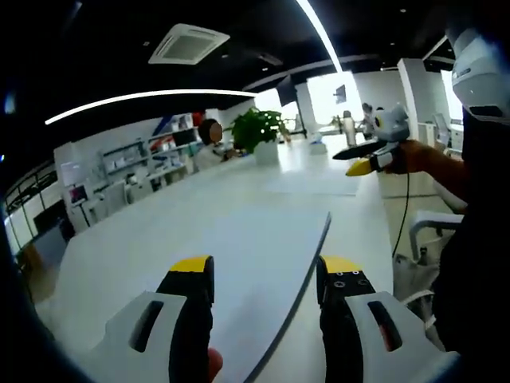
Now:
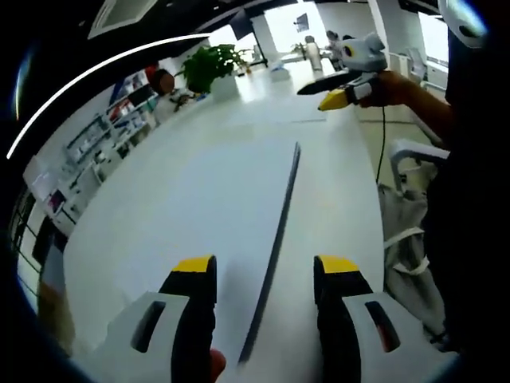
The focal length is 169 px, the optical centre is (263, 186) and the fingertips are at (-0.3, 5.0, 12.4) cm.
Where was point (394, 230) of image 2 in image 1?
[405, 294]
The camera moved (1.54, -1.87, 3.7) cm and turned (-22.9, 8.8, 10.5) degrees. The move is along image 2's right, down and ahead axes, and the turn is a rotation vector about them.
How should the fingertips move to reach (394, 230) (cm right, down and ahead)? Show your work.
In image 1: (405, 294)
Lens distortion: too large to triangulate
Estimated depth ≈ 22.1 cm
Right of the camera ≈ 22.9 cm
Down from the camera ≈ 7.6 cm
Offset = (right, down, depth) - fingertips = (22.9, 7.6, 22.1) - (-0.3, 5.0, 12.4) = (23.2, 2.6, 9.7) cm
Between the fingers? no
